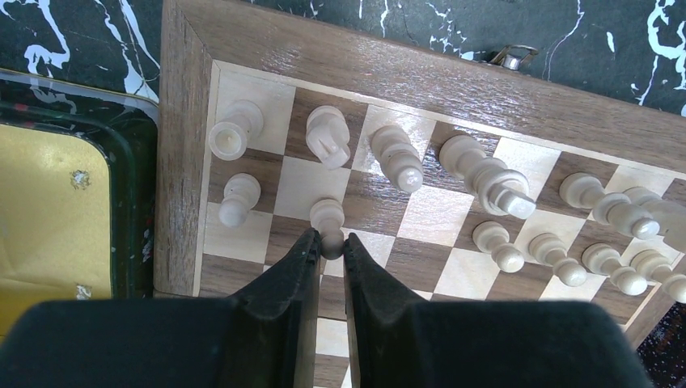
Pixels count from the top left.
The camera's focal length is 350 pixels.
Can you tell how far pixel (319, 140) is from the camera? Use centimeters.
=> about 11.4 centimeters
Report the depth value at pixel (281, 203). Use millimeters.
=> about 164 millimeters
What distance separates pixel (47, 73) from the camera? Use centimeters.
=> about 15.9 centimeters
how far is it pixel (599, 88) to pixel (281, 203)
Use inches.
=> about 6.5 inches
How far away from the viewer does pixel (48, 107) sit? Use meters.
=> about 0.127 meters
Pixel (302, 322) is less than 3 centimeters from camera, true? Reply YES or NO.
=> NO
